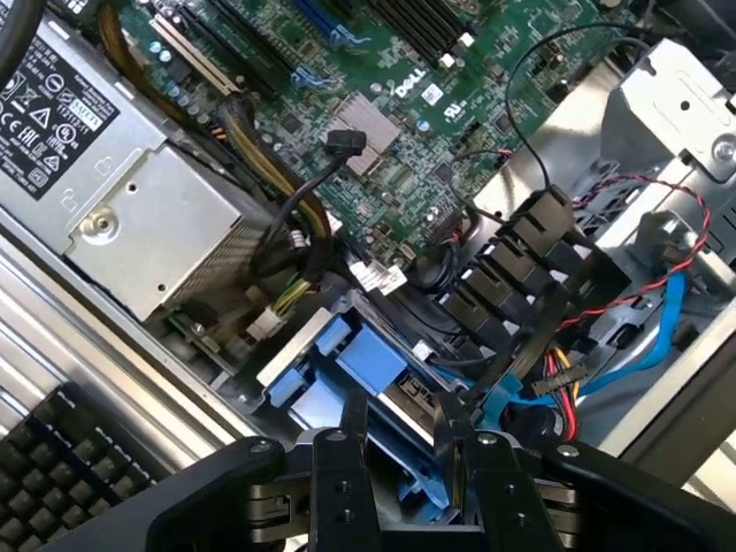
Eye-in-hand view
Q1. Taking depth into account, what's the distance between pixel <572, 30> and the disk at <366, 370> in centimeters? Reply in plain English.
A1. Estimated: 28.5 cm.

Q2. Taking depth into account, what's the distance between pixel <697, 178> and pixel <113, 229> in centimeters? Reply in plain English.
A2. Estimated: 31.6 cm.

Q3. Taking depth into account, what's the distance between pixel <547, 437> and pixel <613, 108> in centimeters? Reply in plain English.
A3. Estimated: 20.1 cm.

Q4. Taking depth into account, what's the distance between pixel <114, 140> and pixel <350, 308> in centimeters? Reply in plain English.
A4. Estimated: 12.1 cm.

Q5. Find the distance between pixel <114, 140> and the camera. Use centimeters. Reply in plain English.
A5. It's roughly 18.3 cm from the lens.

